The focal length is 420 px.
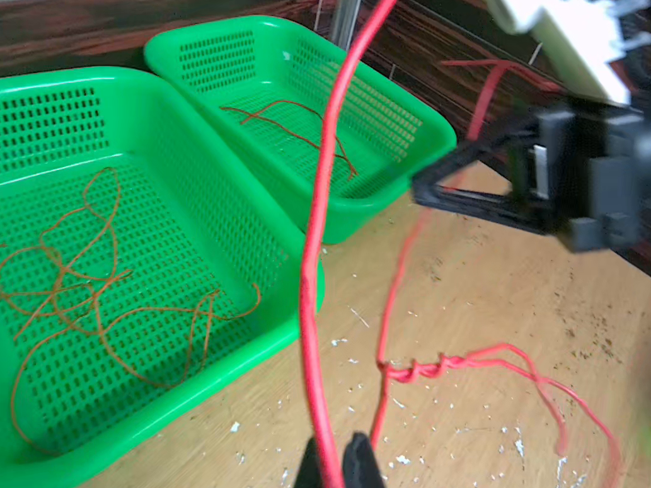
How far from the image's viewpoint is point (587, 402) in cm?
44.8

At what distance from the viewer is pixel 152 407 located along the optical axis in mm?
262

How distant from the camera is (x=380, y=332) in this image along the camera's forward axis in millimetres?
436

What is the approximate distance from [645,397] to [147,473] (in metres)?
0.50

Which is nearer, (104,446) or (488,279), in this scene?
(104,446)

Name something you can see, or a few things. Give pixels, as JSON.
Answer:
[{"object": "red cable", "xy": [309, 239]}]

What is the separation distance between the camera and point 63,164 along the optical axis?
1.576 feet

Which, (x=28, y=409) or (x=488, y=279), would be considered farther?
(x=488, y=279)

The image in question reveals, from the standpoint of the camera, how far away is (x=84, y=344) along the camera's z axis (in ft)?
1.20

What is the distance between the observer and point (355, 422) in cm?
38.3

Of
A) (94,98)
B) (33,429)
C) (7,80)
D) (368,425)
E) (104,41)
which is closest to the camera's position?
(33,429)

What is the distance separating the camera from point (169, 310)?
0.40m

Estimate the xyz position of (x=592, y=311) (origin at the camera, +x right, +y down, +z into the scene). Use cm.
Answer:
(33.9, 7.9, 53.6)

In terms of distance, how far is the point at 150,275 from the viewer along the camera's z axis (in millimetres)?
422

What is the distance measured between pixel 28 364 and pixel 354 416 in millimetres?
271

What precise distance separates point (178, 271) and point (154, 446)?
6.07 inches

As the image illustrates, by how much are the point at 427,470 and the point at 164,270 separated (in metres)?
0.30

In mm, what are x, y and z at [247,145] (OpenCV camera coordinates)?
(-80, -97, 442)
